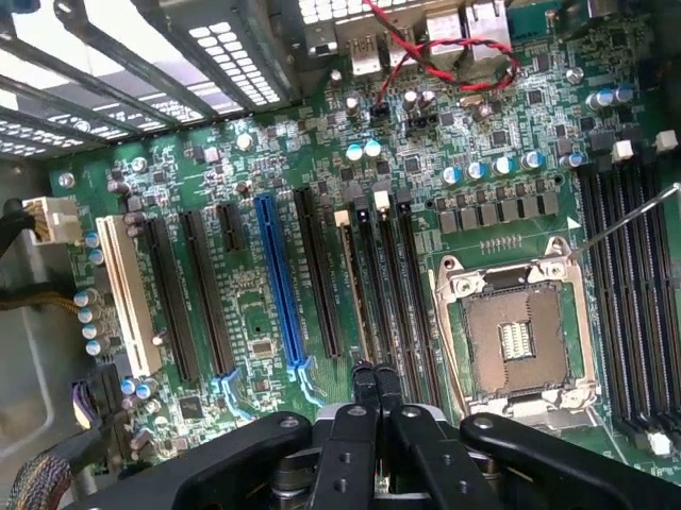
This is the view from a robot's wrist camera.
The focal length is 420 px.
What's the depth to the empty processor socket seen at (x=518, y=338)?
22.1cm
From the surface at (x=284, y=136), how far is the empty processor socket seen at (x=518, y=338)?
16.3cm
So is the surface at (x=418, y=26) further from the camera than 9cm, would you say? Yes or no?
yes
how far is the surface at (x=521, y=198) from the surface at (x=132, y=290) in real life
20.7cm
